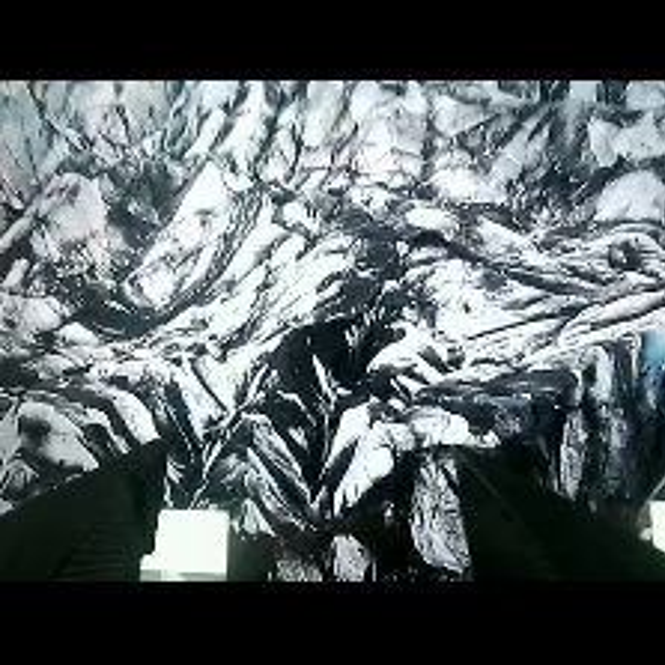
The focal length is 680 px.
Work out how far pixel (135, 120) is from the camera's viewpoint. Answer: 51 centimetres
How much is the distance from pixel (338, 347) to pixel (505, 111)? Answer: 20 centimetres
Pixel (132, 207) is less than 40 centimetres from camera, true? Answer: No
